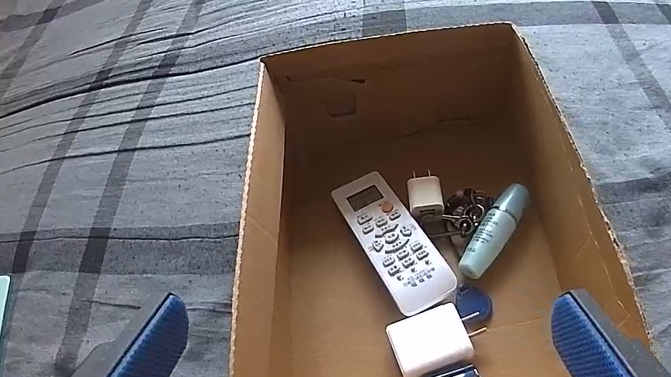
Tell me the width of the white remote in the real world. Use centimetres. Answer in JSON. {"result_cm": 4.6}
closest to cam between the white remote and the box? Answer in JSON. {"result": "white remote"}
Give me the depth of the small white charger near (431, 340). Use centimetres. Answer in JSON. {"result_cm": 27.6}
